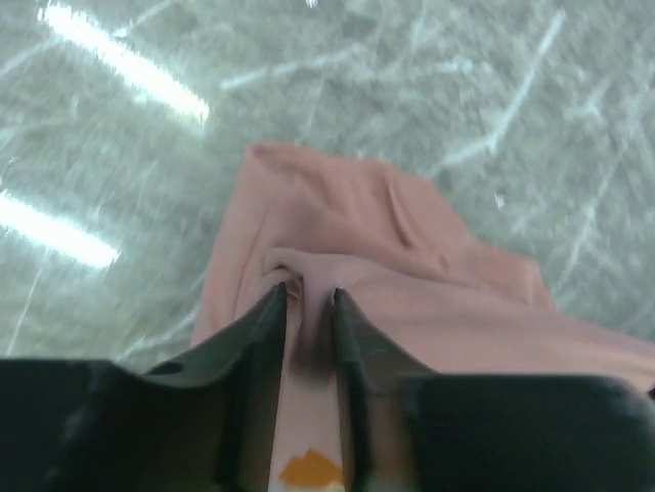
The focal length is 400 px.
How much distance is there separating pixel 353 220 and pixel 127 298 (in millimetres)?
131

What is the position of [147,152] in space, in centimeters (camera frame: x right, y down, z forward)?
(-9.1, -4.9, 20.3)

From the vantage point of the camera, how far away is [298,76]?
8.56 inches

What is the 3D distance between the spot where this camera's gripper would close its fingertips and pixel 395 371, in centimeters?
7.4

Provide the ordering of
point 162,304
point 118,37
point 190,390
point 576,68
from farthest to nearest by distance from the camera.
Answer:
point 576,68
point 162,304
point 118,37
point 190,390

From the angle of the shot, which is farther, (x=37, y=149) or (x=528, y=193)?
(x=528, y=193)

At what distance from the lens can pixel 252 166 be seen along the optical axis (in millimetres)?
215

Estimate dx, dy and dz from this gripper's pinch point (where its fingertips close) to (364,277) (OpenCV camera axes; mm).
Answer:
(26, -3, 58)

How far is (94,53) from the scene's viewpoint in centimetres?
18.6

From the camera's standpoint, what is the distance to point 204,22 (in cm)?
19.7

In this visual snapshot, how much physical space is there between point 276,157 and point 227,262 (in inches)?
2.49

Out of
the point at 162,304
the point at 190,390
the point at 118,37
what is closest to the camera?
the point at 190,390

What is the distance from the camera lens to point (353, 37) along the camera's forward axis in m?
0.222

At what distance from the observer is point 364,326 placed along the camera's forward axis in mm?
104

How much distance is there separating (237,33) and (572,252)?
11.27 inches

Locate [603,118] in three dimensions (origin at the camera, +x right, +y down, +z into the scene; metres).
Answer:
(0.204, -0.096, 0.291)

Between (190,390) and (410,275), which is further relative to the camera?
(410,275)

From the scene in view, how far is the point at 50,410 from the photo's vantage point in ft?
0.121

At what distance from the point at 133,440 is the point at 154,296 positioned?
0.186 m

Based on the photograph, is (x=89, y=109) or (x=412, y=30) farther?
(x=412, y=30)

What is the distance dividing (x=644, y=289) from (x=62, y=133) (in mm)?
448

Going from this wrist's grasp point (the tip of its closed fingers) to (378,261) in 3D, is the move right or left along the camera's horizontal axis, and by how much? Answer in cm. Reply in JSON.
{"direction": "right", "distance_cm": 3.5}

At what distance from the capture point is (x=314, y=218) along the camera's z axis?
210 millimetres

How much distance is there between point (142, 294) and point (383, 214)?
0.473 feet

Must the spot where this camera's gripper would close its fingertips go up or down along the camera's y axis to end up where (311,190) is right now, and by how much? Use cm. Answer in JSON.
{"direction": "up", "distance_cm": 5.0}

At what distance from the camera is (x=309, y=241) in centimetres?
20.8

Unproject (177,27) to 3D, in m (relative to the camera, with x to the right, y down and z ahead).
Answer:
(-0.073, -0.108, 0.194)
